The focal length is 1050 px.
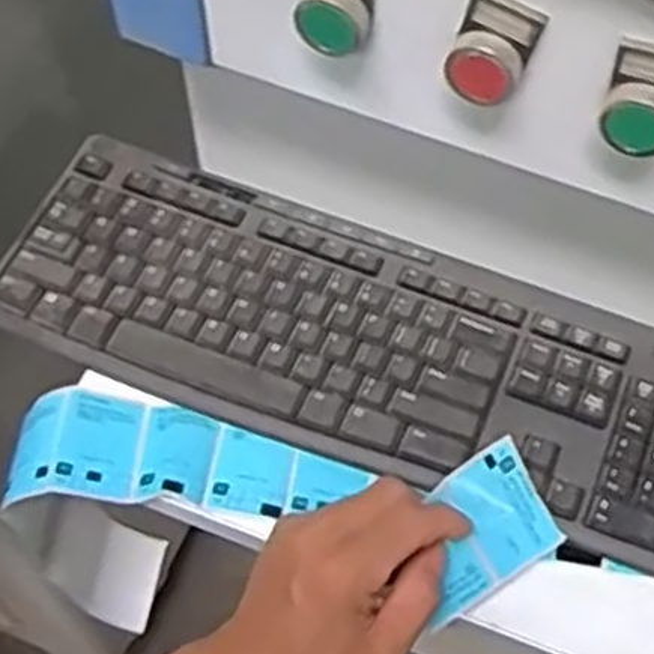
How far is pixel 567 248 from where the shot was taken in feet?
2.449

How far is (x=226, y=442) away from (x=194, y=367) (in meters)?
0.045

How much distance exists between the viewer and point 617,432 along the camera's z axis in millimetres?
557

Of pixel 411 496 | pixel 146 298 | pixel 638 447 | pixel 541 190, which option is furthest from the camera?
pixel 541 190

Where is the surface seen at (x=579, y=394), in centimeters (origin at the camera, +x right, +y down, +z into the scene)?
(13.9, 3.7, 56.9)

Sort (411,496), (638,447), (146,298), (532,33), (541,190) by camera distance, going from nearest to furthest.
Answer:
1. (532,33)
2. (411,496)
3. (638,447)
4. (146,298)
5. (541,190)

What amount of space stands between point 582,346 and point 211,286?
0.215 meters

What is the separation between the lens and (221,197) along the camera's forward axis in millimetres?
646

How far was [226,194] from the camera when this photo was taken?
650 millimetres

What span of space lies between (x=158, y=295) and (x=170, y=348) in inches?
1.43

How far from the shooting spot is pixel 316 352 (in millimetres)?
586

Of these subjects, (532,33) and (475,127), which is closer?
(532,33)

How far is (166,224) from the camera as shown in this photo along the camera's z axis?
635 millimetres

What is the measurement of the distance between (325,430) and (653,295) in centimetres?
30.1

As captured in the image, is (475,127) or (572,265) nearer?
(475,127)

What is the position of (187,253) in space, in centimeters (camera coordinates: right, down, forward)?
(-8.1, -4.3, 62.4)

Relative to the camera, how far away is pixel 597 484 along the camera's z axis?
541 mm

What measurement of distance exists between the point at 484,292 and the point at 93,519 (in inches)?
11.37

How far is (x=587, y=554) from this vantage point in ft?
1.752

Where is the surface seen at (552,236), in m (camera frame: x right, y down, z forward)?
(0.162, -0.065, 0.745)

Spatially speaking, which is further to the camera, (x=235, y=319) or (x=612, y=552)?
(x=235, y=319)

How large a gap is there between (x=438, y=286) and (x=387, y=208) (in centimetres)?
13.7

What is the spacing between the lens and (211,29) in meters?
0.480
